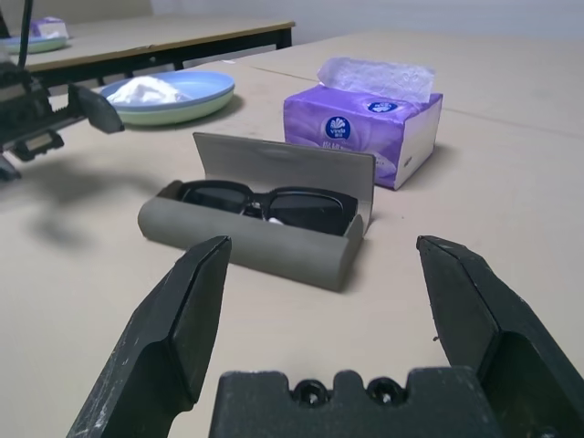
Question: For this image, determine the depth of point (x=357, y=106). (Unit: centimeters) Number only.
Answer: 30.8

Question: point (x=425, y=199) further than 22 cm from cam
True or false?
Answer: True.

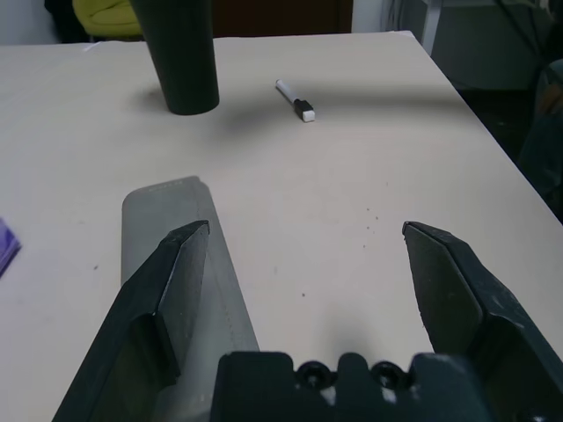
Question: For this image, determine the depth of point (x=503, y=61). (Unit: centimeters) Number only.
Answer: 176.0

Question: point (x=303, y=74) further than 20 cm from cam
True or false?
Answer: True.

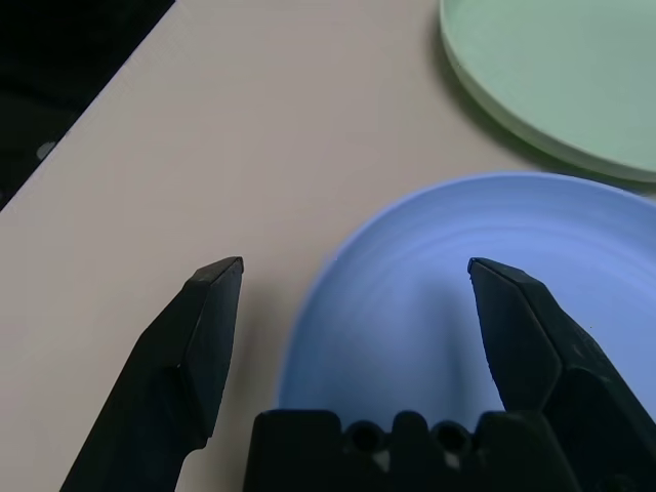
Question: For this image, determine the depth of point (x=534, y=188). (Unit: centimeters) Number only.
Answer: 16.6

Question: point (x=585, y=403) further than 3.3 cm from cam
True or false?
Answer: True.

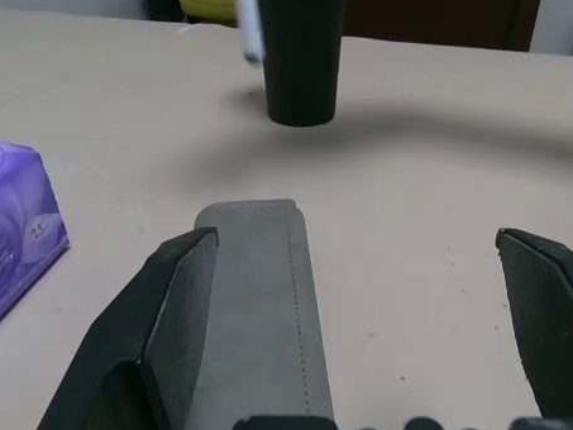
Question: For this image, determine the depth of point (x=209, y=339). (Unit: centimeters) Number only.
Answer: 19.4

Question: point (x=130, y=318) further than 20 cm from cam
True or false?
Answer: False.

